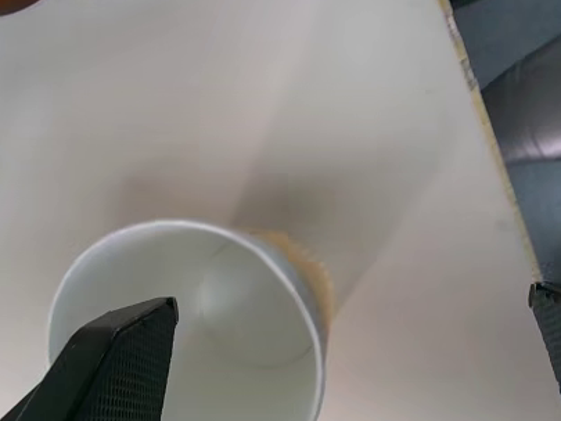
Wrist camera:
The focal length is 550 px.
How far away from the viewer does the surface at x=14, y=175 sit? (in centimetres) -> About 25.1 centimetres.
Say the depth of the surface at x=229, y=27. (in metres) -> It's about 0.222 metres away.
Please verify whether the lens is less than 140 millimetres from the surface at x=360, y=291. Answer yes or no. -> No.
